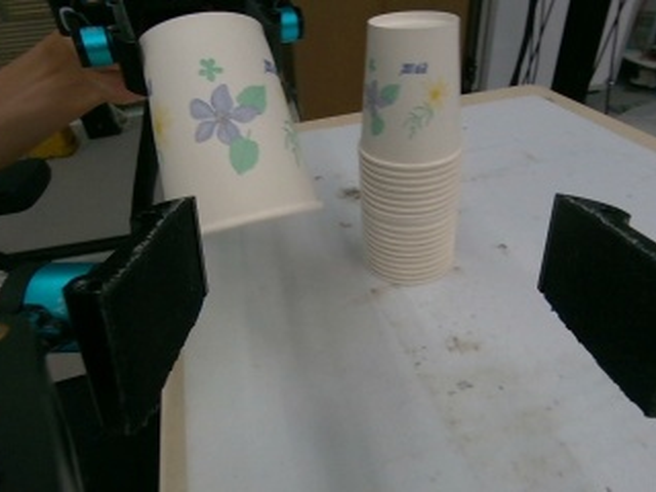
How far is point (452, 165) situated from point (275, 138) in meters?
0.158

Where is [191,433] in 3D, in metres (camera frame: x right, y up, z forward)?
(-0.077, -0.107, 0.254)

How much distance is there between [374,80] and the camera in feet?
0.879

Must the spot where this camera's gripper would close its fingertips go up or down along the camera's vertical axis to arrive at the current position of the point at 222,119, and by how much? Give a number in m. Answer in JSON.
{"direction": "up", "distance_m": 0.052}

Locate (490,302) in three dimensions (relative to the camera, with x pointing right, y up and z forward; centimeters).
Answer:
(11.6, -4.0, 31.5)

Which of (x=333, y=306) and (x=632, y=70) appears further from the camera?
(x=632, y=70)

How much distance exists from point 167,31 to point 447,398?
23.1cm

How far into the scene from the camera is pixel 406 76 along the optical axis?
9.98 inches

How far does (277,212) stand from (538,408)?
19.1 cm

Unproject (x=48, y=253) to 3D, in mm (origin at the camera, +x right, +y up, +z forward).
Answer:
(-1127, -29, 1809)

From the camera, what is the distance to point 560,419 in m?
0.240

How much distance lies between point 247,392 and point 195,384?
0.035 meters

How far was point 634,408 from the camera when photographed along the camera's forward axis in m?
0.241

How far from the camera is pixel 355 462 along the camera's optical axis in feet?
0.762

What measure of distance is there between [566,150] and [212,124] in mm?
458

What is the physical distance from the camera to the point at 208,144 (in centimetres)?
16.0

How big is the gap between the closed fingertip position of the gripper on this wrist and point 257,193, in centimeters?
6.4

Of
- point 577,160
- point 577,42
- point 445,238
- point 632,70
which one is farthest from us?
point 632,70

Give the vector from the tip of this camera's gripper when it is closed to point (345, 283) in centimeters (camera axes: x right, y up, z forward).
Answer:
(0.2, -2.3, 23.3)

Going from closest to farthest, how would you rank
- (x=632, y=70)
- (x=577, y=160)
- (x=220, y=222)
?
1. (x=220, y=222)
2. (x=577, y=160)
3. (x=632, y=70)

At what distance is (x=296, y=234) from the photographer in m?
0.404

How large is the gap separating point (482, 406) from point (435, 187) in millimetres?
137

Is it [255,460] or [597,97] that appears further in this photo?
[597,97]

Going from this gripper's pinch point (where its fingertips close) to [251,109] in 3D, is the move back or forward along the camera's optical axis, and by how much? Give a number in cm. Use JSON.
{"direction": "forward", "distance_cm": 5.2}

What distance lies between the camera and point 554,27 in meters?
1.424

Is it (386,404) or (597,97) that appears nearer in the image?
(386,404)

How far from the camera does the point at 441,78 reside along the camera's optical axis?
0.840 feet
